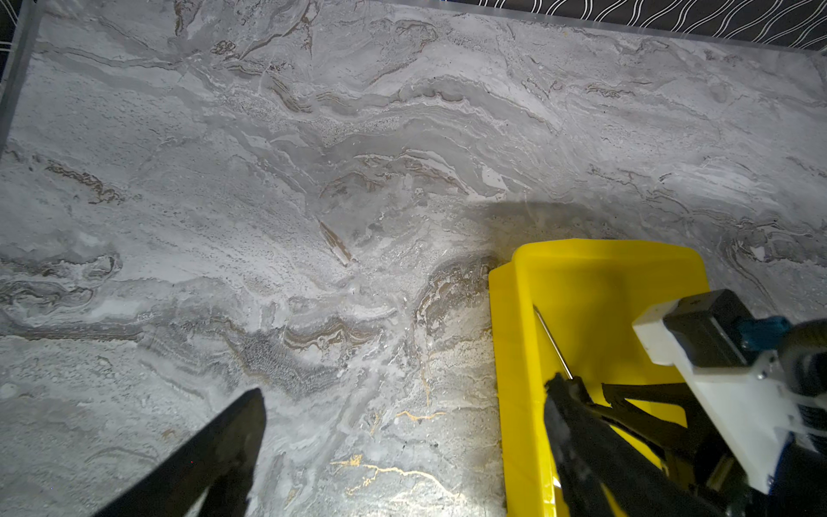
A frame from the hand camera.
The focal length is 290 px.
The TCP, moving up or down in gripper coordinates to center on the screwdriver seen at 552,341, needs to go 0.122 m down.
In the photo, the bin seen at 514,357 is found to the right of the gripper.
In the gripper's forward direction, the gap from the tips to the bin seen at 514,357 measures 0.109 m.
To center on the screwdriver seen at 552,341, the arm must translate right.
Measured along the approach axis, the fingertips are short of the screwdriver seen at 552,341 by 0.157 m.
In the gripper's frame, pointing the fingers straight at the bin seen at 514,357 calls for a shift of 0.085 m right and 0.092 m down.
